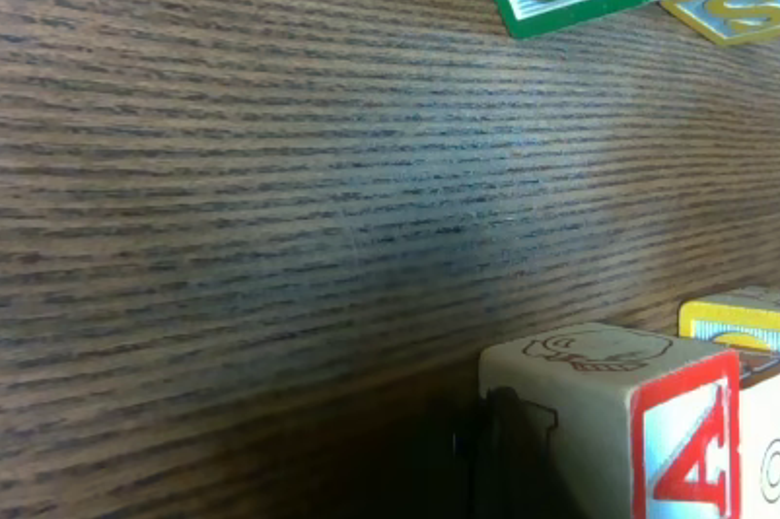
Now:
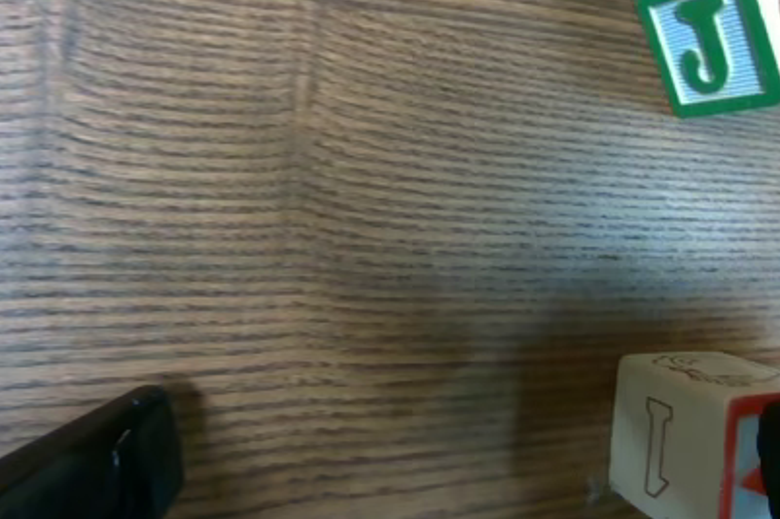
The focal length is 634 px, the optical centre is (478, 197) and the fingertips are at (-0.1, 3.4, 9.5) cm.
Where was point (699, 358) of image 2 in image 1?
[574, 336]
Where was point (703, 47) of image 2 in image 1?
out of view
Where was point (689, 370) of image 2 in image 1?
[570, 356]
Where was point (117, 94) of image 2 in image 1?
out of view
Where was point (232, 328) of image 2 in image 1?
out of view
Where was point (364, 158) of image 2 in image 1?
[31, 126]
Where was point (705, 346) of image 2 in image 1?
[575, 319]
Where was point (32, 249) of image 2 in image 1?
out of view
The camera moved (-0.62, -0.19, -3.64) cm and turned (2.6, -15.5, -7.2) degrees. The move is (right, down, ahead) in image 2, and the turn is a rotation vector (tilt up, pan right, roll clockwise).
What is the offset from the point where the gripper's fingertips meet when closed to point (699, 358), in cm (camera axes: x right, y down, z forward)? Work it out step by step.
Match in image 1: (574, 336)
Lens distortion: small
With the camera's turn undone = (574, 336) rotated by (-2.6, 15.5, 7.2) degrees = (741, 402)
Shift in y = 402 − 358 = 44 px
Pixels from centre = 402 − 197 = 205 px
Depth = (focal length × move down − pixels from centre × move ahead) ÷ shift = (634 × (-0.19) − 205 × (-3.64)) ÷ 44 = (-120.46 − (-746.2)) ÷ 44 = 625.74 ÷ 44 = 14.2 cm
Right of the camera = (x − centre x) × depth ÷ focal length = (699 − 478) × 14.2 ÷ 634 = 4.9 cm
Down from the camera = (y − centre y) × depth ÷ focal length = (358 − 197) × 14.2 ÷ 634 = 3.6 cm
Offset = (right, down, depth) − fingertips = (4.9, 3.6, 14.2) − (-0.1, 3.4, 9.5) = (5.0, 0.2, 4.7) cm
Between the fingers? no
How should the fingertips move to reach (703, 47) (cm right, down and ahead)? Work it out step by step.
Match in image 1: out of view, so can't triangulate
Depth ≈ 12.6 cm
Right of the camera = (x − centre x) × depth ÷ focal length = (703 − 478) × 12.6 ÷ 634 = 4.5 cm
Down from the camera = (y − centre y) × depth ÷ focal length = (47 − 197) × 12.6 ÷ 634 = -3.0 cm
Offset = (right, down, depth) − fingertips = (4.5, -3.0, 12.6) − (-0.1, 3.4, 9.5) = (4.6, -6.4, 3.1) cm
Between the fingers? no
